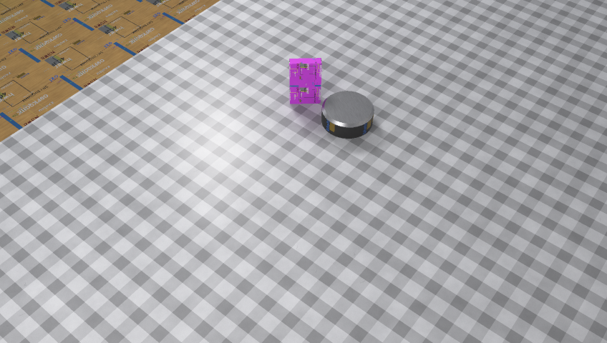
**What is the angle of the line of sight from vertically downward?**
41 deg.

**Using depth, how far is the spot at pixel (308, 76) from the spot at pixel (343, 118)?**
10 centimeters.

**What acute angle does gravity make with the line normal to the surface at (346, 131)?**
90 deg.

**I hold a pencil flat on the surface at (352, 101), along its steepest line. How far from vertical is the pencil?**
90 deg.

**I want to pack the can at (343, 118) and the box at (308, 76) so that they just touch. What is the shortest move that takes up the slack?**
2 centimeters.

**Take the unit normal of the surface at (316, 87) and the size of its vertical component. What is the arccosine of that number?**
90 deg.

